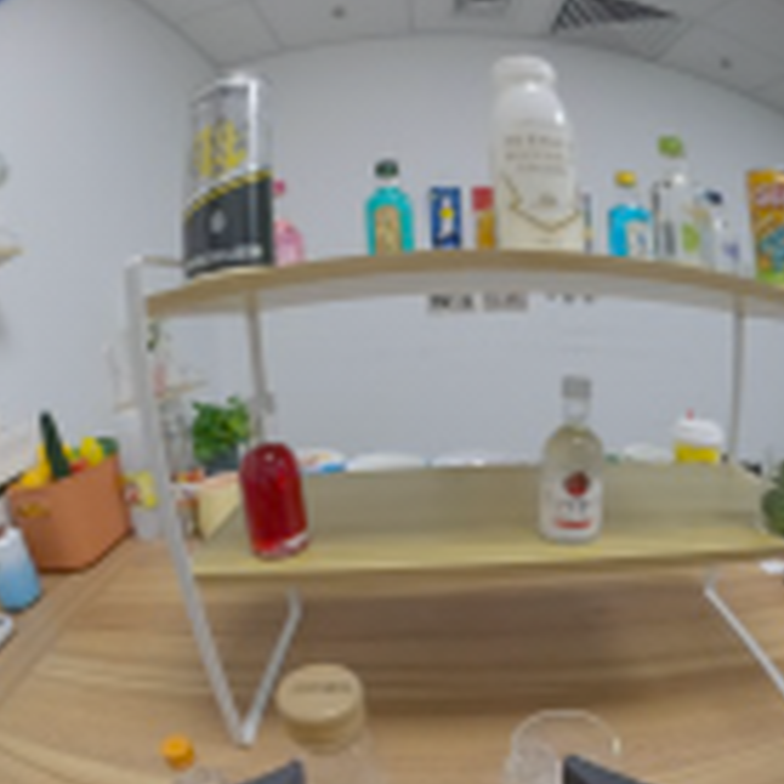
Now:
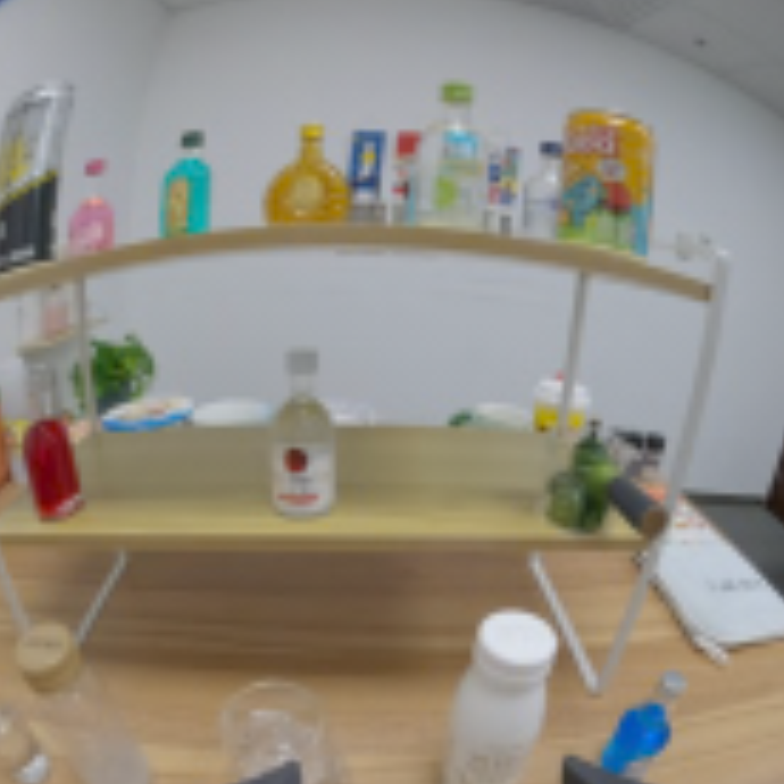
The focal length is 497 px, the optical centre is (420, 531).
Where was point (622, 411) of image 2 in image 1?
hidden
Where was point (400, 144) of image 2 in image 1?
[475, 200]
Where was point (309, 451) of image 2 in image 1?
[589, 475]
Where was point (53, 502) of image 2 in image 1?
[277, 538]
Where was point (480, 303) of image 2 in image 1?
[573, 353]
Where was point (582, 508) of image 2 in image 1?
out of view
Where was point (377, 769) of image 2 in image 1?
out of view
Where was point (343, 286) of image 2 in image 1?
[440, 345]
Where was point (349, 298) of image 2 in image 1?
[446, 356]
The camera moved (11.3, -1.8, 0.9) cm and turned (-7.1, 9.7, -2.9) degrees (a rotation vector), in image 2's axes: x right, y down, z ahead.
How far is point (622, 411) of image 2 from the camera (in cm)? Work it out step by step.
In image 1: hidden, so can't triangulate
Depth by eye ~ 223.9 cm
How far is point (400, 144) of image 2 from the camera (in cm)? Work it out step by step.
In image 1: (475, 200)
Lens distortion: too large to triangulate
Depth by eye ~ 151.6 cm
